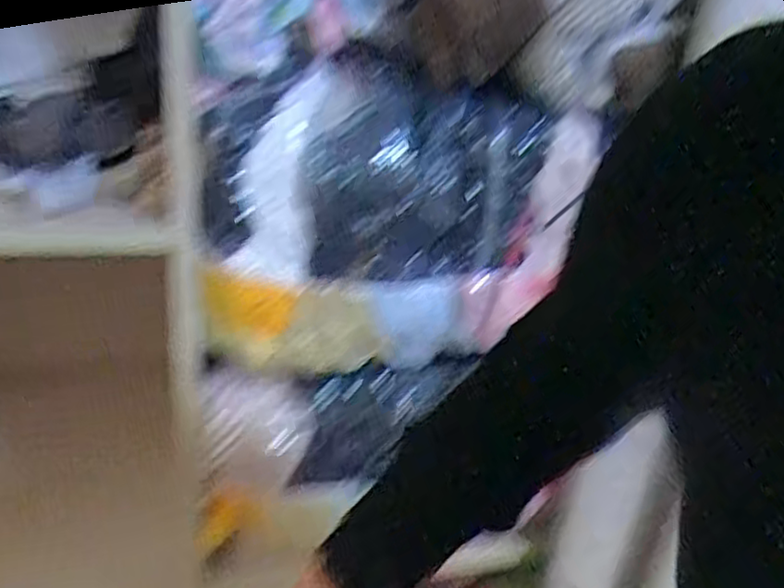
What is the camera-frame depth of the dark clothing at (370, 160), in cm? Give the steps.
Edge pixels: (242, 160), (542, 160)
Real size across the view ≈ 28.4 cm
Size in pixels = 542 - 242 = 300 px
Focal length ≈ 730 px
Distance = focal length × real size / size in pixels = 730 × 28.4 / 300 = 69.1 cm
